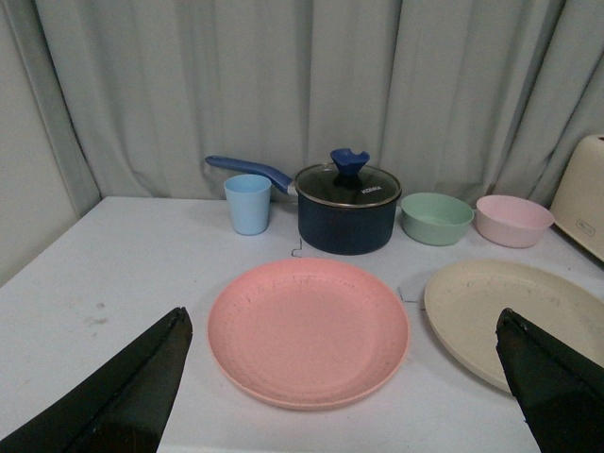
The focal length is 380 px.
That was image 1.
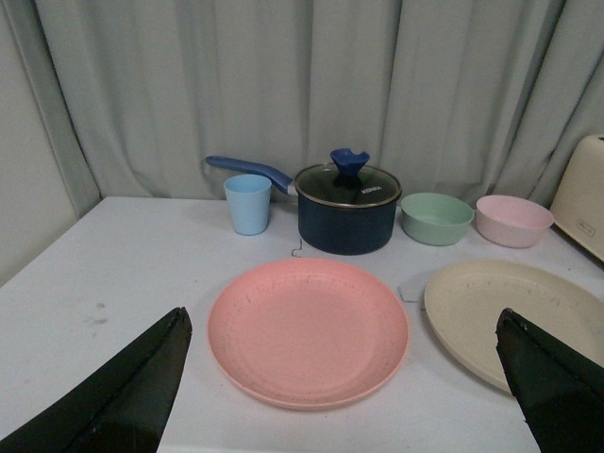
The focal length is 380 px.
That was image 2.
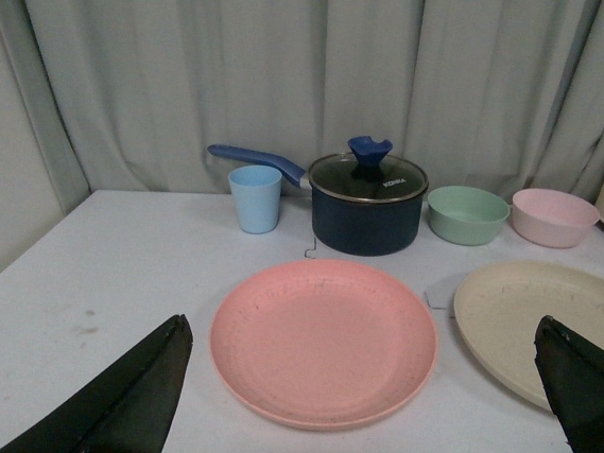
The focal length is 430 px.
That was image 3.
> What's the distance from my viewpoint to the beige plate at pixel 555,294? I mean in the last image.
0.500 meters
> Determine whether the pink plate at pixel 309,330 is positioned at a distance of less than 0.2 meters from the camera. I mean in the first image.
nope
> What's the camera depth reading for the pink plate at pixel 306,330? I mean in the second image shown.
0.442 meters
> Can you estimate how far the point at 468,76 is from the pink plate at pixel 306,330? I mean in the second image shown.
0.462 meters
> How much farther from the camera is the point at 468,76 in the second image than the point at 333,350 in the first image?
0.166 meters
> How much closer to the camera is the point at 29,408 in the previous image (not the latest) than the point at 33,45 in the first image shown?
0.187 meters
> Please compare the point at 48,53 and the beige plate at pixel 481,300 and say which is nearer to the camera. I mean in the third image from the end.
the beige plate at pixel 481,300
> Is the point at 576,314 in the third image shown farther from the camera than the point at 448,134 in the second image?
nope
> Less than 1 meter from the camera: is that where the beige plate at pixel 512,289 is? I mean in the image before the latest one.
yep
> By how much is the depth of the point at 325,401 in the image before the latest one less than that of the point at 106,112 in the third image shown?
0.291 meters
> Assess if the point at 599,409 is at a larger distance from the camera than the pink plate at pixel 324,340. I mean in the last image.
nope
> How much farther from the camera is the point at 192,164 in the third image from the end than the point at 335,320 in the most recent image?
0.213 meters
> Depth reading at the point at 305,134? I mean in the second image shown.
0.641 meters
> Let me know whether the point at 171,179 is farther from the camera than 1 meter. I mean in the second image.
nope
